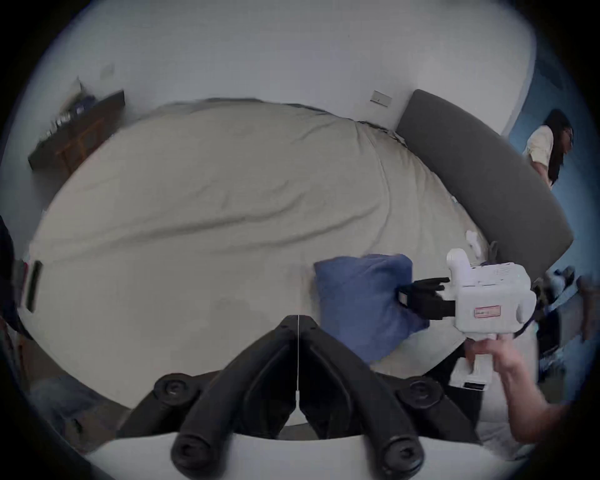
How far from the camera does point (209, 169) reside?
404 mm

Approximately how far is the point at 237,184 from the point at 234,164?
0.322 feet

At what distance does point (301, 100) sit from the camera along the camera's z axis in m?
1.018

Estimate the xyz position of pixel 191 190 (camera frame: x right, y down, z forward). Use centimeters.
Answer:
(-24.7, -11.5, 34.7)

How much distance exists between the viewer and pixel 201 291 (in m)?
0.232

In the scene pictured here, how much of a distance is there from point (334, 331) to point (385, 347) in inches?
3.72

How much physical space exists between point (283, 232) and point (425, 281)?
270 mm

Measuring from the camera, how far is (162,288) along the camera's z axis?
21.5cm

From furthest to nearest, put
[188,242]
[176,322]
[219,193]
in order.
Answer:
[219,193], [188,242], [176,322]

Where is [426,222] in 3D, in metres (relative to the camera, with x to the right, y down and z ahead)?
(0.428, -0.062, 0.503)

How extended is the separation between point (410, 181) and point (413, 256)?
45.2 cm

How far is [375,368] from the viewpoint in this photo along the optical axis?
21.9 centimetres

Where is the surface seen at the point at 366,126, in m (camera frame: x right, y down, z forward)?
(0.504, -0.869, 1.110)

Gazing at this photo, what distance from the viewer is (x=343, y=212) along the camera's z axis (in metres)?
0.409

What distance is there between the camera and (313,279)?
0.950 feet

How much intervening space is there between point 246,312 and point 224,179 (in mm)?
315

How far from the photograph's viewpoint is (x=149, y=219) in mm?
275

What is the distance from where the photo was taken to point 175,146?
0.451 metres

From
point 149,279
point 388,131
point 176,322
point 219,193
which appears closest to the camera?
point 176,322

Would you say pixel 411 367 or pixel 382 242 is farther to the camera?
pixel 382 242

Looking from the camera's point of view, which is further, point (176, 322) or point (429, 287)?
point (429, 287)

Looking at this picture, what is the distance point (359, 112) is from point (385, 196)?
1077 millimetres

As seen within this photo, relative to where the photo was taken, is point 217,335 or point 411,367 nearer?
point 217,335
